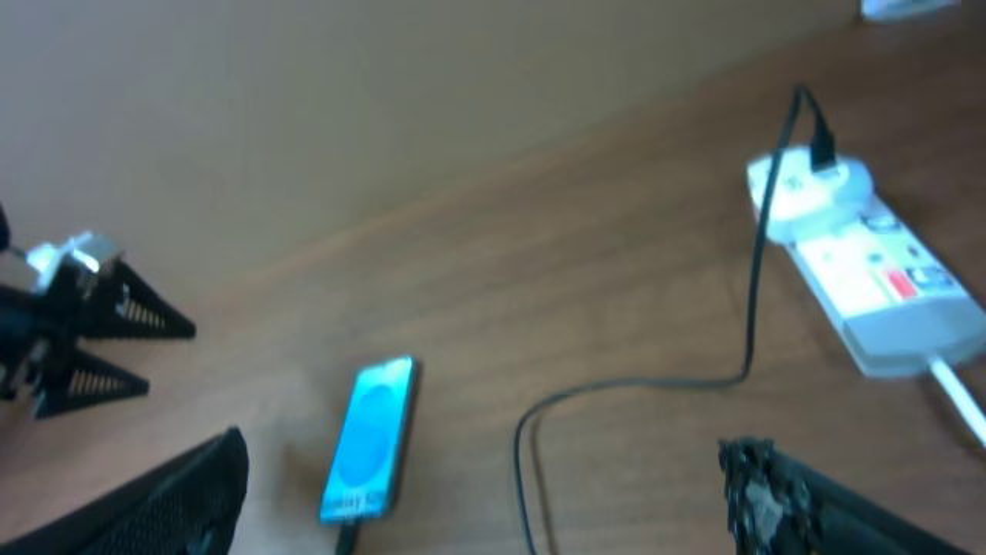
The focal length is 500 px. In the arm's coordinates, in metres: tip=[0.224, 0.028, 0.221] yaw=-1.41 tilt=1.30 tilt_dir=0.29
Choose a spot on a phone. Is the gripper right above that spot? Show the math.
Phone: at (361, 487)
Spot straight below the gripper: below the image
Offset right in the image ~ -0.217 m
Offset up in the image ~ 0.135 m
Image right, in the arm's axes = (cos(yaw), sin(yaw)) = (cos(-1.41), sin(-1.41)) = (0.160, -0.987)
Image up, in the arm's axes = (-sin(yaw), cos(yaw)) = (0.987, 0.160)
Move = offset right * image right + offset up * image up = -0.217 * (0.160, -0.987) + 0.135 * (0.987, 0.160) = (0.099, 0.236) m
New position = tip + move = (0.224, 0.028) + (0.099, 0.236) = (0.323, 0.264) m
Length of the move = sqrt(0.099**2 + 0.236**2) = 0.256 m
Lined up (within 0.02 m)? 0.256 >= 0.02, so no
